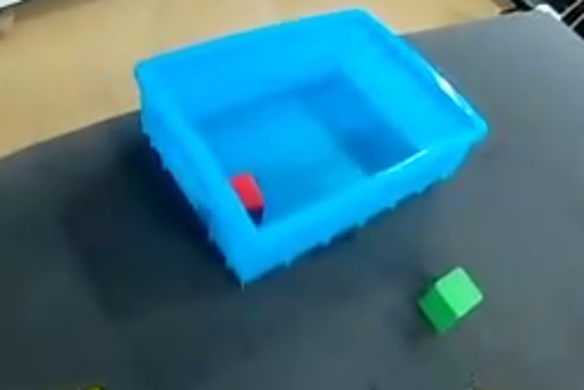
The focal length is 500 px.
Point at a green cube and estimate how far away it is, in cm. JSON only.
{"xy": [453, 297], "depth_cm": 32.3}
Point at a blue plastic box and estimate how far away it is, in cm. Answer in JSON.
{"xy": [343, 125], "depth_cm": 43.1}
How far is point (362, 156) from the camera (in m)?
0.415
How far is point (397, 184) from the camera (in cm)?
34.0
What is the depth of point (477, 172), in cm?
43.8
